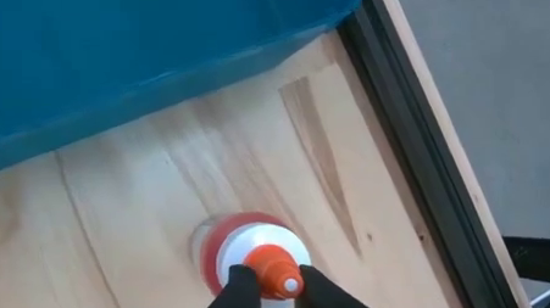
> Checking: how far is the black frame rail at (432, 198) from my camera right now? Use mm. Number only.
228
> Determine if the black frame rail at (432, 198) is positioned left of the end effector. (yes/no)
no
